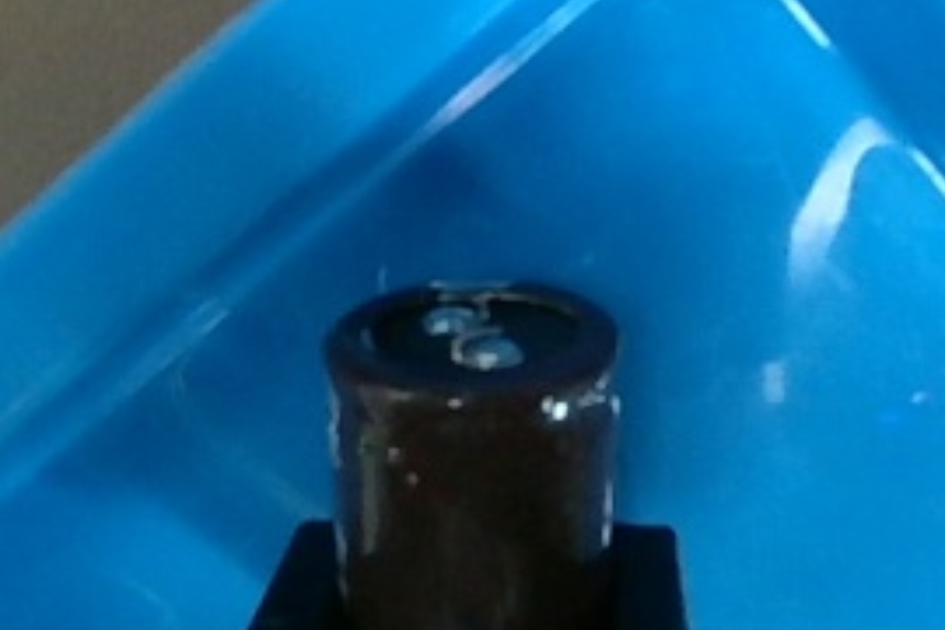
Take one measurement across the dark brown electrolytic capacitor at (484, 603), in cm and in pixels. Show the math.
Physical size ~ 2.5 cm
Edge pixels: (352, 610), (607, 598)
Size in the image = sqrt((607 - 352)**2 + (610 - 598)**2) = 255 px
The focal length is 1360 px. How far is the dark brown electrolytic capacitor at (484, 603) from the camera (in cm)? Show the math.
Distance = focal length * physical size / size in the image = 1360 * 2.5 / 255 = 13.3 cm
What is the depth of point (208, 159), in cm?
11.7
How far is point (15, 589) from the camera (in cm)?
16.6
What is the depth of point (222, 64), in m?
0.114
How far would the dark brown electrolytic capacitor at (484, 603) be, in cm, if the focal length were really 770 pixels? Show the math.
Distance = focal length * physical size / size in the image = 770 * 2.5 / 255 = 7.5 cm
